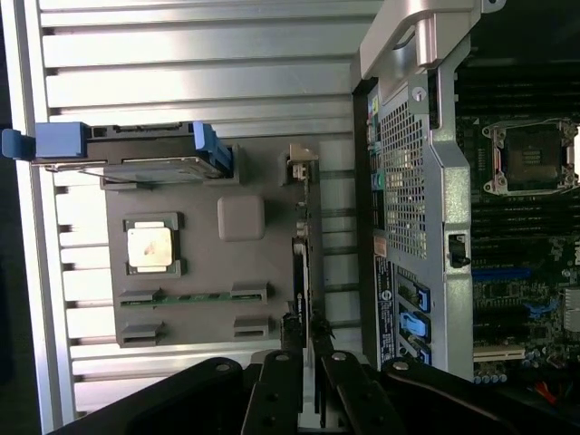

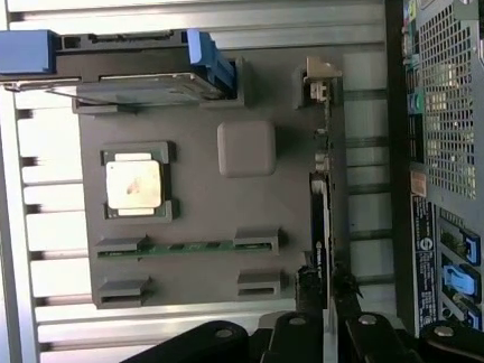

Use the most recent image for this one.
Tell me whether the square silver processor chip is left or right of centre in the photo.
Left
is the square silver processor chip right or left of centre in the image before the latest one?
Left
